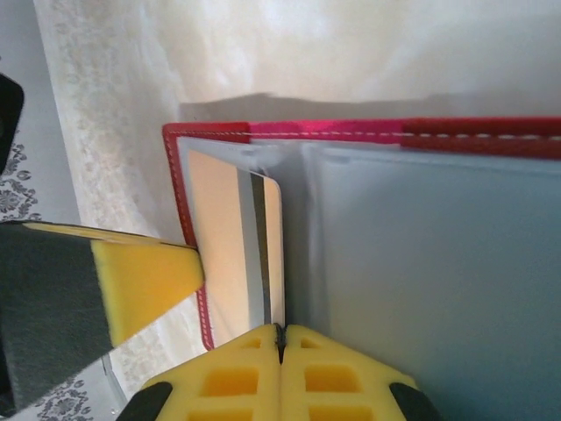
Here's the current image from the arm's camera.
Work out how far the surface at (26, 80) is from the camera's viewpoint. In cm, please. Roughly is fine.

About 42 centimeters

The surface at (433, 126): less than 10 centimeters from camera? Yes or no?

Yes

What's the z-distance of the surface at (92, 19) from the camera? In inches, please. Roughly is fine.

About 8 inches

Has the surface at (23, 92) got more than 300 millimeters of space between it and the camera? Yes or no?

No

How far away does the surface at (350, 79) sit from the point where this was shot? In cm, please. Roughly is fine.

About 7 centimeters

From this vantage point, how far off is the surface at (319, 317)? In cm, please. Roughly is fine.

About 10 centimeters

